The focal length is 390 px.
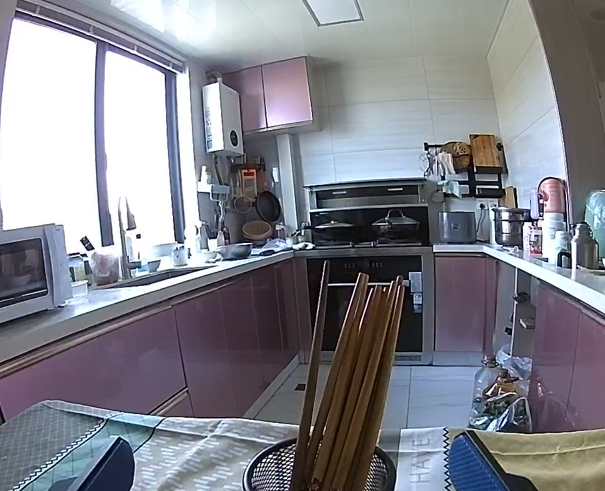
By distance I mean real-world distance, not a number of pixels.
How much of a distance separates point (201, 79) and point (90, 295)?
2002mm

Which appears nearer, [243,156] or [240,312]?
[240,312]

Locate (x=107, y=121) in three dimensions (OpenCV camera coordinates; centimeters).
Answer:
(-105.8, -74.8, 191.3)

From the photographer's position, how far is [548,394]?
1.016m

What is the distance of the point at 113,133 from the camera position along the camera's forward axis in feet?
6.473

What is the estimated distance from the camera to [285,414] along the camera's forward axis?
1.870m

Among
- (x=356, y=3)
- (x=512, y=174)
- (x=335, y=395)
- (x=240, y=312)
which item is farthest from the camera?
(x=512, y=174)

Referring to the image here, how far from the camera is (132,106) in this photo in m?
2.136

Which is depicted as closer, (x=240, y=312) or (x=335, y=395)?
(x=335, y=395)

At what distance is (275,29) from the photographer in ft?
7.509

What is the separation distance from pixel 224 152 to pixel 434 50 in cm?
177.2

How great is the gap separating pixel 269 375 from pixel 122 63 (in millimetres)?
2103

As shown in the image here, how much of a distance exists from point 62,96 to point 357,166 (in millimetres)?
2104

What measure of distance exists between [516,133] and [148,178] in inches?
93.09

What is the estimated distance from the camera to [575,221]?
1.480 meters

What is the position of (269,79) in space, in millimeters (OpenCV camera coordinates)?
(-240, -1310, 2827)

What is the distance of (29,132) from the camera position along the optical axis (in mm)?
1364

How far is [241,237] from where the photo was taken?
296.1 centimetres

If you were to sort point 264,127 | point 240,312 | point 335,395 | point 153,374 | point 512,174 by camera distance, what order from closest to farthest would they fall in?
point 335,395, point 153,374, point 240,312, point 512,174, point 264,127

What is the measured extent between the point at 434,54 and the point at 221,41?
62.22 inches

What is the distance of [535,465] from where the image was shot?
0.932 feet

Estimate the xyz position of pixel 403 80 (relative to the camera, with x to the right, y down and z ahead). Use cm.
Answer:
(78.6, -133.7, 281.4)

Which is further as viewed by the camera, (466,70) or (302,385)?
(466,70)
